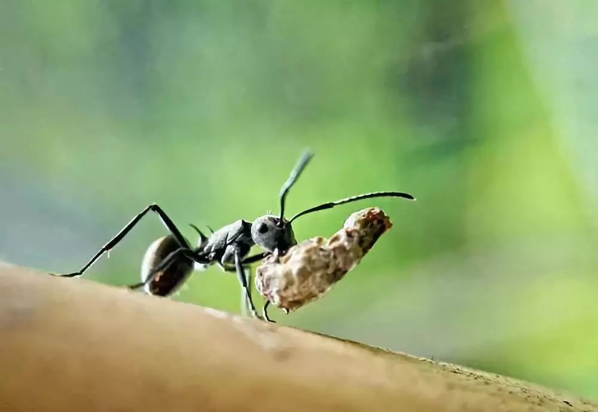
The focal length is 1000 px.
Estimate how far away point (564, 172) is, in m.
0.055
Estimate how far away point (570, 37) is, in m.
0.055
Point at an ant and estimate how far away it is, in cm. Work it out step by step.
Pixel: (219, 244)
Edges: (69, 277), (407, 193)
Apparent size = sqrt((407 - 69)^2 + (277 - 193)^2) = 348 px
True size: about 1.7 cm
Depth = focal length * true size / apparent size = 1000 * 1.7 / 348 = 4.9 cm
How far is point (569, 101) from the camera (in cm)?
5.5
